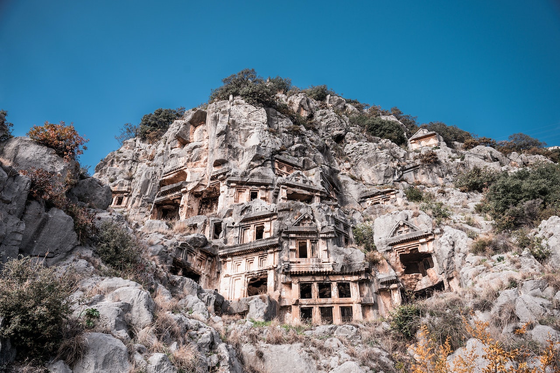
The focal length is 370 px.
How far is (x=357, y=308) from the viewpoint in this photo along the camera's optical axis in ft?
82.9

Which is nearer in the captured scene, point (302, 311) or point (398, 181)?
point (302, 311)

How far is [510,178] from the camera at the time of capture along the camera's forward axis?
28.8 meters

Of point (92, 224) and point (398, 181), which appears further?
point (398, 181)

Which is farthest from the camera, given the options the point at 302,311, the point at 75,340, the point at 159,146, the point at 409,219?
the point at 159,146

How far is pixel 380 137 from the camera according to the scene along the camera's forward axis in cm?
5972

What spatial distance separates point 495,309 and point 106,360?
51.6 feet

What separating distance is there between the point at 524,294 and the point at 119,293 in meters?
16.8

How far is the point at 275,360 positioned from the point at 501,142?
60.7m

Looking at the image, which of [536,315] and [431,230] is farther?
[431,230]

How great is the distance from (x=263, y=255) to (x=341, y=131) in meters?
32.2

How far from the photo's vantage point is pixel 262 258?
28750mm

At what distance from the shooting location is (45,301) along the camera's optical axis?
8492 mm

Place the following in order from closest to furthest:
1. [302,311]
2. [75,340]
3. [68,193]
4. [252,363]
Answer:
[75,340] → [252,363] → [68,193] → [302,311]

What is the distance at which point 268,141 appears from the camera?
41125mm

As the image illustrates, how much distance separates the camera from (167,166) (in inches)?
1740

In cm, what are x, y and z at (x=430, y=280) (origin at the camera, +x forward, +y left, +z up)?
(2661, -1094, -682)

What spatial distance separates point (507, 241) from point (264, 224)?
17.9m

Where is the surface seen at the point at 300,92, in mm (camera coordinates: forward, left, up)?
(64312, -3657, 16477)

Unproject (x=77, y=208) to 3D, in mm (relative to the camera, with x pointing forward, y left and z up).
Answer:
(15469, 8584, -926)

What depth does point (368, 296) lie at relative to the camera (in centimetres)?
2566

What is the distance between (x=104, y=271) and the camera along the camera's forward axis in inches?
531

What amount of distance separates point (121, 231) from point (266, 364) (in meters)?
8.38
